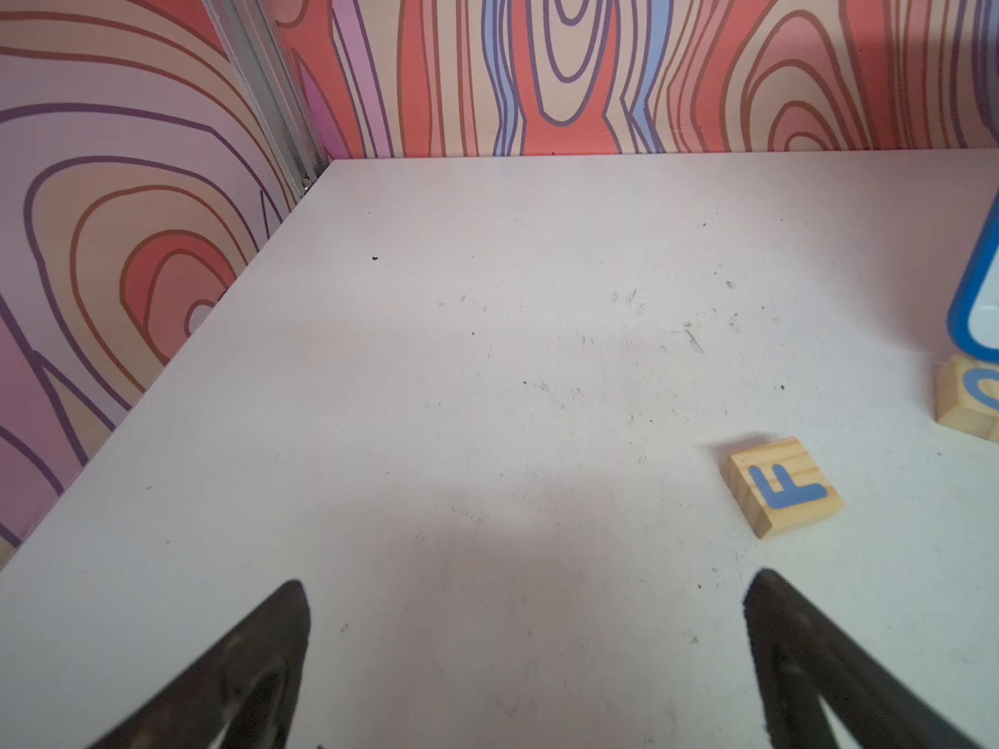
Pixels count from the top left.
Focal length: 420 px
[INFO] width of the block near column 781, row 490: 33 mm
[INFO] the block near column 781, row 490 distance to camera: 159 mm
